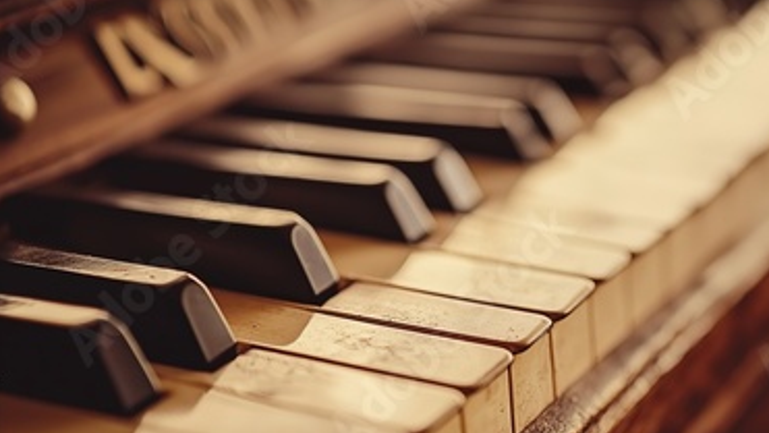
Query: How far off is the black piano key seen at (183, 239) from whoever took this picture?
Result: Approximately 0.434 m
